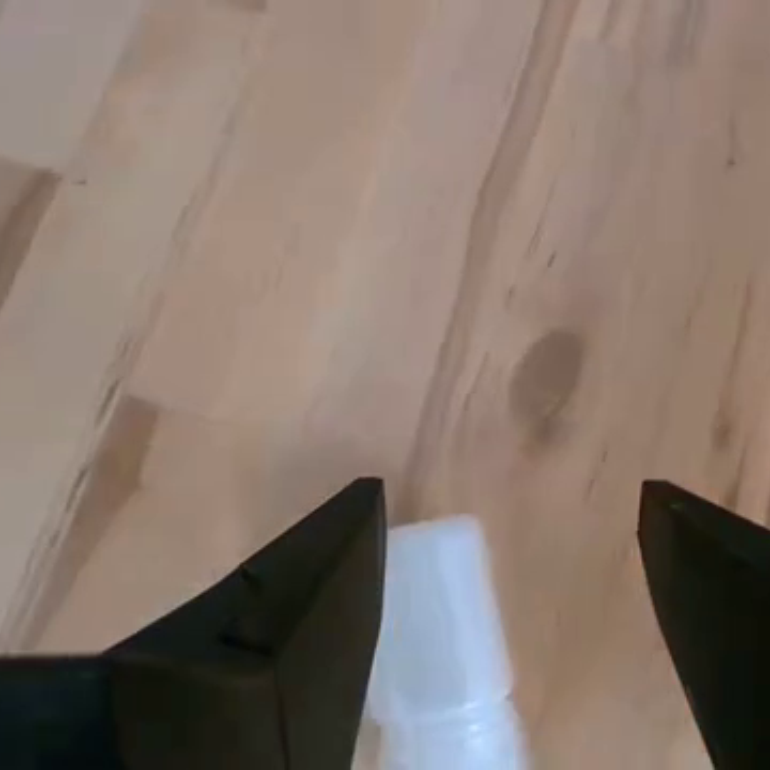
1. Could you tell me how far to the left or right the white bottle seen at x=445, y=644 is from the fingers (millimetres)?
13mm to the left
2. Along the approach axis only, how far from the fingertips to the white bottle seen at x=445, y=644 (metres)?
0.039m
